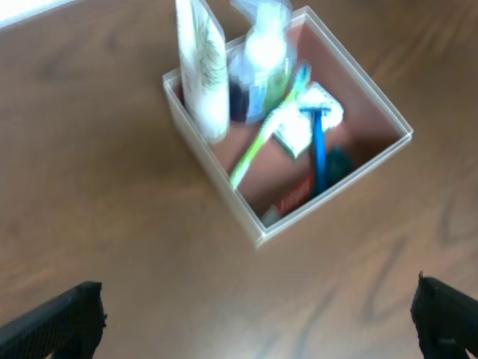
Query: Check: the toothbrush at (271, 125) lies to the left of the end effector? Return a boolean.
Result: False
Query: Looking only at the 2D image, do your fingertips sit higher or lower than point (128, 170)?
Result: Lower
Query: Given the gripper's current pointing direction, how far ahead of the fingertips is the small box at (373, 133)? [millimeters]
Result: ~301 mm
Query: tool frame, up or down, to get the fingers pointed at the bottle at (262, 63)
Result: Up
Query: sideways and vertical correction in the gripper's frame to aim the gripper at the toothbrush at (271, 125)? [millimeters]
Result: 23 mm right, 41 mm down
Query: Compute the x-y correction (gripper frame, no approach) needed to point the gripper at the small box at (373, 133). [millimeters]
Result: 144 mm right, 47 mm down
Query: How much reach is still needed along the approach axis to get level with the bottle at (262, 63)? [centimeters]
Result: ~26.4 cm
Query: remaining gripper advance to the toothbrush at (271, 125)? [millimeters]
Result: ~313 mm
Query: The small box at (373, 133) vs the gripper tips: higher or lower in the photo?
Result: Higher
